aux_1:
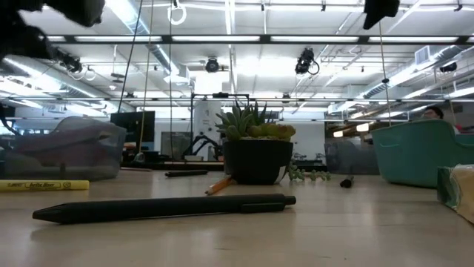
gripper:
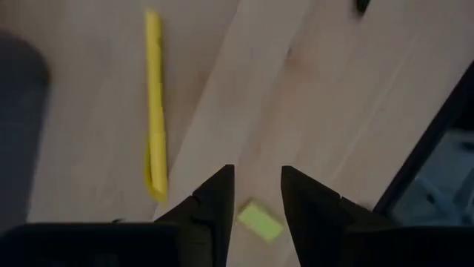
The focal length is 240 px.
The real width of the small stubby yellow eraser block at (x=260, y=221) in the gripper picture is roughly 25 millimetres.
